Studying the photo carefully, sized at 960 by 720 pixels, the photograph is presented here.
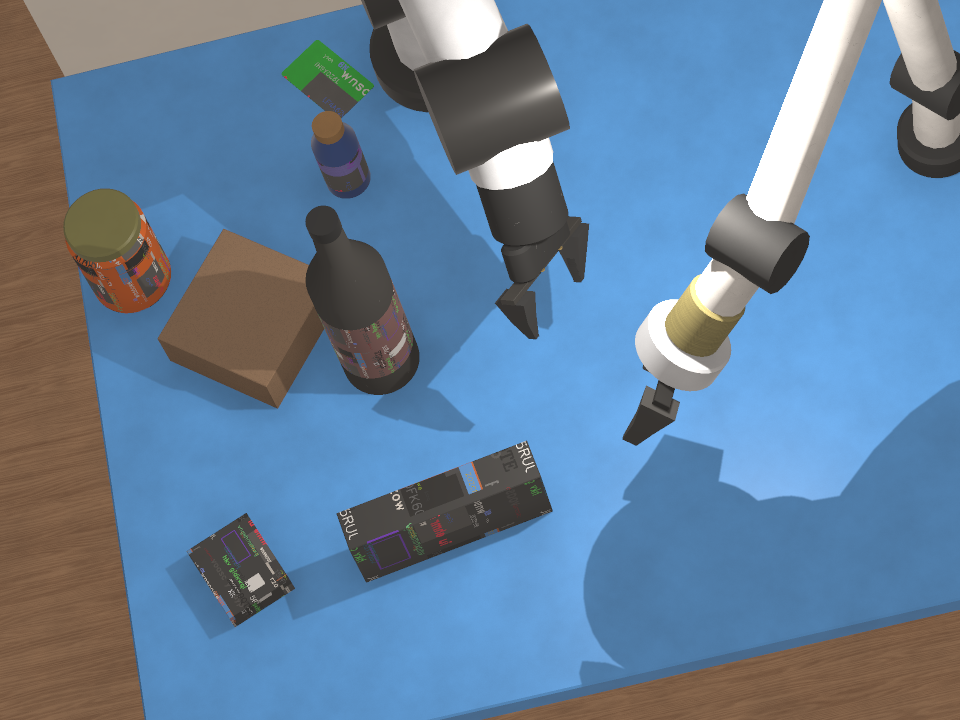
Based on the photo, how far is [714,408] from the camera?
2918 millimetres

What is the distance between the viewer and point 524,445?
2.835 m

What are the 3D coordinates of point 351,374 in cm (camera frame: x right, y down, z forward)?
(-12.4, 1.4, 295.0)

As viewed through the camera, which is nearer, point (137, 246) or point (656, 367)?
point (656, 367)

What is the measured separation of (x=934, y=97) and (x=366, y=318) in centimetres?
56.7

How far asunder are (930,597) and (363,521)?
526mm

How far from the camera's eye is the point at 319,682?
2863 mm

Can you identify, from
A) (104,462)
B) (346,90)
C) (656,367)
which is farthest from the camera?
(104,462)

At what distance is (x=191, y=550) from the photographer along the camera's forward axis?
290.9 cm

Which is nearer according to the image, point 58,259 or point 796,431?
point 796,431

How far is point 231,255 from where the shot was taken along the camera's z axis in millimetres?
3002

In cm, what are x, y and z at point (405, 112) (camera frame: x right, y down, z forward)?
(-7.5, -25.1, 310.2)

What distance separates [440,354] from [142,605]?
14.82 inches

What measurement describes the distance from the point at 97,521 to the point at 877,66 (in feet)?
4.451

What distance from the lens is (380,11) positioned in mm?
2924

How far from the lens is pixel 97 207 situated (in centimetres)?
296.1

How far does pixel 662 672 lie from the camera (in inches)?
111.44
